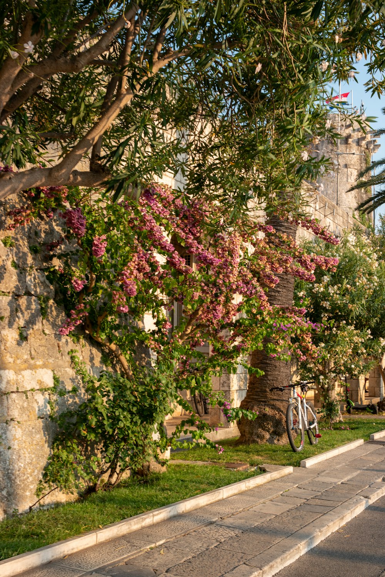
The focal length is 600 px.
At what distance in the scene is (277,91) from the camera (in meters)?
7.04

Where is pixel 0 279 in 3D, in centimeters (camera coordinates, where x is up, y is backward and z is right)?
(10, -661, -211)

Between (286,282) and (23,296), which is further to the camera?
(286,282)

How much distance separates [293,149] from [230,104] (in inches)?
71.0

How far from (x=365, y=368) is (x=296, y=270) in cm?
900

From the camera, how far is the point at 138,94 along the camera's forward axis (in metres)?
7.82

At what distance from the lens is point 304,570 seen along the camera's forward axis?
5199mm

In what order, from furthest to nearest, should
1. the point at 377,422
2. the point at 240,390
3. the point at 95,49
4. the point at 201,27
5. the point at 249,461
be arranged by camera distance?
the point at 377,422
the point at 240,390
the point at 249,461
the point at 201,27
the point at 95,49

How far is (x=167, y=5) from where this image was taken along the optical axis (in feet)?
18.2

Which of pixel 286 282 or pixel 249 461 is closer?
pixel 249 461

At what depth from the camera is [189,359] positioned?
841 centimetres

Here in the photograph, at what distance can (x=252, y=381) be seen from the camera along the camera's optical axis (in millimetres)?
11906

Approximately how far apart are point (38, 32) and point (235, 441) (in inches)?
346

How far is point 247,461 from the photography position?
979 cm

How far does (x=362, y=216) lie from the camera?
21.5 meters

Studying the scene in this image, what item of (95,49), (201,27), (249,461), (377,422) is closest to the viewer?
(95,49)

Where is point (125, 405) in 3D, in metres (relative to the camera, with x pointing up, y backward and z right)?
(-1.36, -6.97, -0.78)

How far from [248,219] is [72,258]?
99.7 inches

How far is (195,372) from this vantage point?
8375 mm

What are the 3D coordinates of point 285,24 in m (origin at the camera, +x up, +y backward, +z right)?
(2.85, -6.49, 1.01)

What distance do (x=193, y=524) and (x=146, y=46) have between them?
16.6 ft

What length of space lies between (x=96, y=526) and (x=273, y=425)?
629cm

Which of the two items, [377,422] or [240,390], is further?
[377,422]
